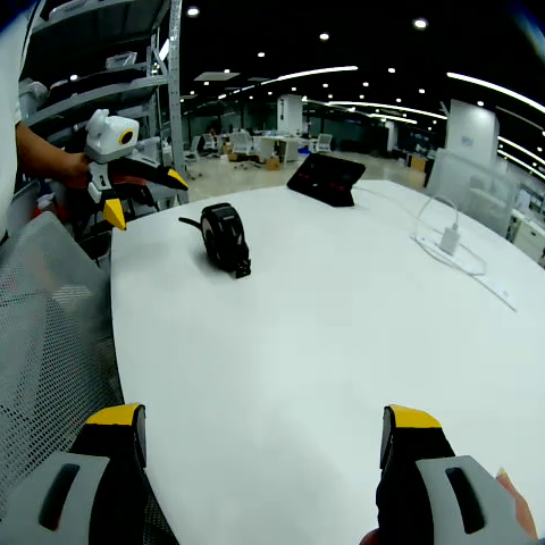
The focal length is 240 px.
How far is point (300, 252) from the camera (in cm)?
38.1
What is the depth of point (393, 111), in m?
4.088
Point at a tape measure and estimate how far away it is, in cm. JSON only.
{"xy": [226, 239], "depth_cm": 31.5}
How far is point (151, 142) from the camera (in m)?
0.963
